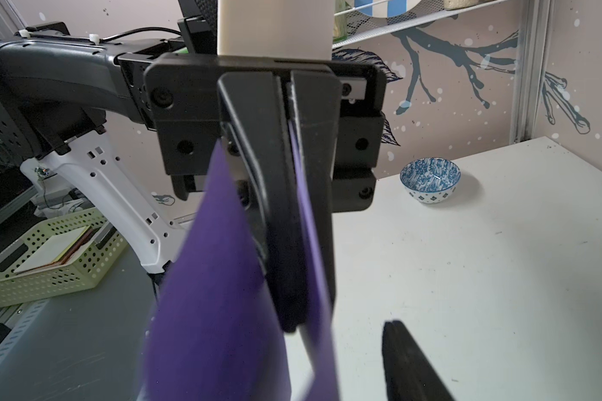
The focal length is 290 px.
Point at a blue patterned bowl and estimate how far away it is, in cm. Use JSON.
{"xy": [429, 176], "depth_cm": 65.1}
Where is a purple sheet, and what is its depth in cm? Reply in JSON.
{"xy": [217, 382], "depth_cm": 4.9}
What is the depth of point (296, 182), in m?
0.085
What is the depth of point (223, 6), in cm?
11.2
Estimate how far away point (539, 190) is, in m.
0.572
